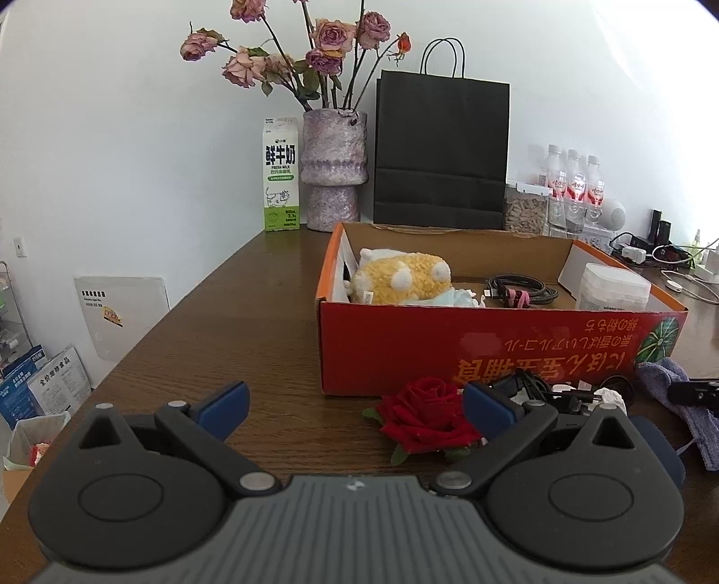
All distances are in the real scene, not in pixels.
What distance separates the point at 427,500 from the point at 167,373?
0.806ft

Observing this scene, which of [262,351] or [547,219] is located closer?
[262,351]

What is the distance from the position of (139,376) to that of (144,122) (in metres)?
0.759

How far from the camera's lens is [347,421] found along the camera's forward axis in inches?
7.97

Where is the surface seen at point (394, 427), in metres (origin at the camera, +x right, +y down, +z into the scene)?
(0.020, 0.067, 0.168)

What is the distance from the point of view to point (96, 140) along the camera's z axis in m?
0.655

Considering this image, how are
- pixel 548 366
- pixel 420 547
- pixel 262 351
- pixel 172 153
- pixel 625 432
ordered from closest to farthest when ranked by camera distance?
1. pixel 420 547
2. pixel 625 432
3. pixel 548 366
4. pixel 262 351
5. pixel 172 153

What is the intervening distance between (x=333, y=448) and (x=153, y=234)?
2.732ft

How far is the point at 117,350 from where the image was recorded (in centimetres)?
94.1

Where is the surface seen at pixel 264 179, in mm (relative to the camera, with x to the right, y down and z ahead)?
(-179, -236, 610)

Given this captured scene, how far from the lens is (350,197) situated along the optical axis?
0.629 metres

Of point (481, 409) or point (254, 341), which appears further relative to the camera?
point (254, 341)

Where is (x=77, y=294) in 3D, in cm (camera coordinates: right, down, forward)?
(-96.0, -2.1, 86.0)

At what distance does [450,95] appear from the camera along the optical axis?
1.724ft

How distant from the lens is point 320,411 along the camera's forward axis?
0.687 feet

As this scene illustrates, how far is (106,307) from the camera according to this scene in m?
0.871

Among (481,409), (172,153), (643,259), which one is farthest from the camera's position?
(172,153)

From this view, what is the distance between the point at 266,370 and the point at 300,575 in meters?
0.221

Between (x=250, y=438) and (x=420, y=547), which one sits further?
(x=250, y=438)

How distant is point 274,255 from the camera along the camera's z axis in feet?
1.674

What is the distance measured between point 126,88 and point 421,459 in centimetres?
101.2

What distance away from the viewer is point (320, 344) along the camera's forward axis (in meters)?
0.203

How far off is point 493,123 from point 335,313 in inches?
21.46
